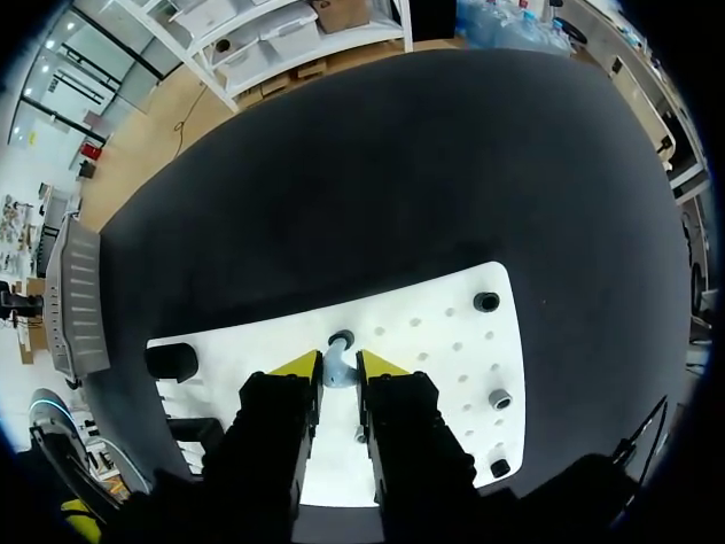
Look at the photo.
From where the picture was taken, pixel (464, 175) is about 14 cm away.
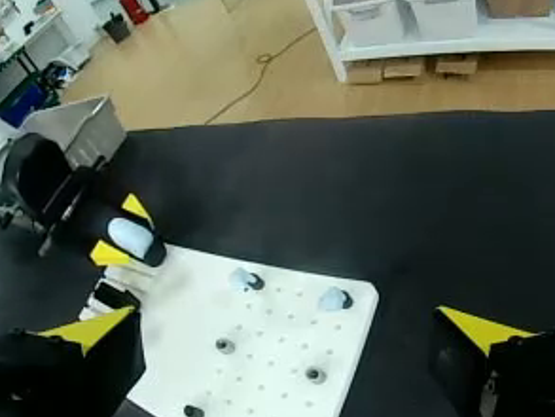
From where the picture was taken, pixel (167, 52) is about 292 cm away.
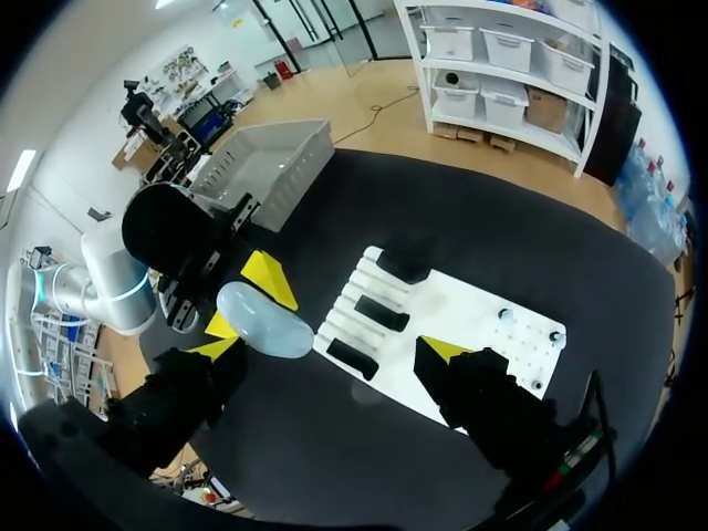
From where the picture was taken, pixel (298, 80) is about 285 cm away.
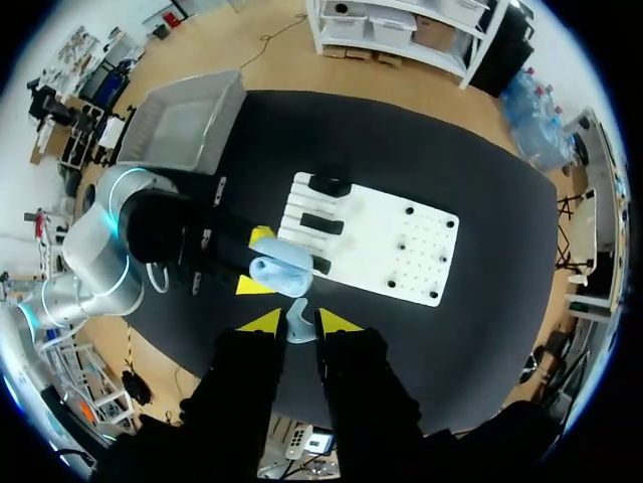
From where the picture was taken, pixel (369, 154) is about 34 cm away.
